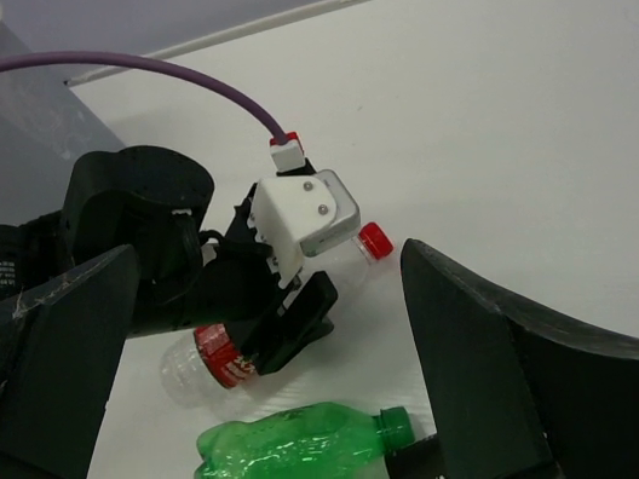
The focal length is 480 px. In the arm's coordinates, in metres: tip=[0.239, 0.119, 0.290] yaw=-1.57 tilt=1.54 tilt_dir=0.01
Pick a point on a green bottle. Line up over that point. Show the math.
Green bottle: at (324, 439)
Where the gripper would land: (451, 425)
Error right in the image ≈ -0.081 m
Error up in the image ≈ -0.008 m
Image right, in the arm's axes = (cos(yaw), sin(yaw)) = (cos(-1.57), sin(-1.57)) = (0.001, -1.000)
Image up, in the arm's axes = (-sin(yaw), cos(yaw)) = (1.000, 0.001)
Move = error right × image right + error up × image up = -0.081 × (0.001, -1.000) + (-0.008) × (1.000, 0.001) = (-0.008, 0.081) m
New position = tip + move = (0.239, 0.119) + (-0.008, 0.081) = (0.231, 0.200) m
Length of the move = √((-0.008)² + 0.081²) = 0.081 m
Lined up already (within 0.02 m)? 0.081 ≥ 0.02, so no
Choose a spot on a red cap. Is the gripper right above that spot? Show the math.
Red cap: at (373, 236)
Where the gripper would land: (451, 425)
Error right in the image ≈ -0.029 m
Error up in the image ≈ 0.151 m
Image right, in the arm's axes = (cos(yaw), sin(yaw)) = (cos(-1.57), sin(-1.57)) = (0.001, -1.000)
Image up, in the arm's axes = (-sin(yaw), cos(yaw)) = (1.000, 0.001)
Move = error right × image right + error up × image up = -0.029 × (0.001, -1.000) + 0.151 × (1.000, 0.001) = (0.151, 0.029) m
New position = tip + move = (0.239, 0.119) + (0.151, 0.029) = (0.390, 0.148) m
Length of the move = √(0.151² + 0.029²) = 0.154 m
Lined up (within 0.02 m)? 0.154 ≥ 0.02, so no
